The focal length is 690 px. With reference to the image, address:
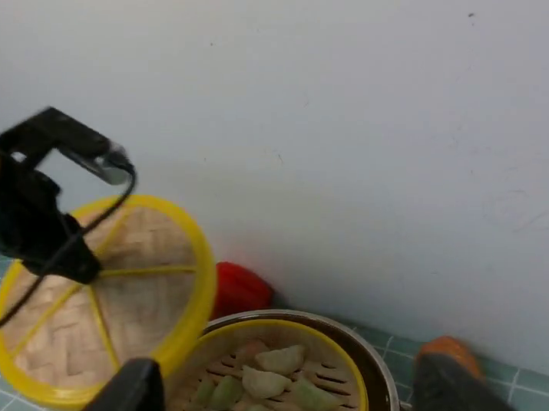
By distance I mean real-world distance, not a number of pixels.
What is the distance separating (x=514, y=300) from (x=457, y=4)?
12.40 inches

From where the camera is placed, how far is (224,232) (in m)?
0.876

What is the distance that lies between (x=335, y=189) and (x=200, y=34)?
212 millimetres

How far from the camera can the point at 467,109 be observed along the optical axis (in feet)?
2.030

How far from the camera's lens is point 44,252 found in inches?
21.39

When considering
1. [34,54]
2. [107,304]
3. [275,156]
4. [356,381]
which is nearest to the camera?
[107,304]

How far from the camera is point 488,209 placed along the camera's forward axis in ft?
2.199

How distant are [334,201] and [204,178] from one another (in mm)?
170

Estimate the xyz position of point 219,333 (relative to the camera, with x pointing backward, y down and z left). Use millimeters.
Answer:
(-741, 138, 59)

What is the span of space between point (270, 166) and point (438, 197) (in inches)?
7.38

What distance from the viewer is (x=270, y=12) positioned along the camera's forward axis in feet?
2.153

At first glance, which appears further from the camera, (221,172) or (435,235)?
(221,172)

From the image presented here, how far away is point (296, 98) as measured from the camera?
2.298 ft

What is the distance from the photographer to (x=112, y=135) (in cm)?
87.0

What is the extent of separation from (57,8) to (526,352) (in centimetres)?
63.9

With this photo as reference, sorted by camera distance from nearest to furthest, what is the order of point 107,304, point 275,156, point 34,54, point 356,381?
point 107,304
point 356,381
point 275,156
point 34,54

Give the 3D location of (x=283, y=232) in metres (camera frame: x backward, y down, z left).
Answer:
(-0.824, 0.032, -0.011)

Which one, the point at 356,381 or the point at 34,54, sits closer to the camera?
the point at 356,381

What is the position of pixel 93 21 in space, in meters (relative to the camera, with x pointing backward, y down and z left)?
(-0.771, -0.202, 0.200)

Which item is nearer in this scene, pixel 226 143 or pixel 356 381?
pixel 356 381

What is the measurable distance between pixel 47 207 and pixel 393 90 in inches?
12.67

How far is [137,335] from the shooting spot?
1.819 ft

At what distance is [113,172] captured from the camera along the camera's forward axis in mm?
554
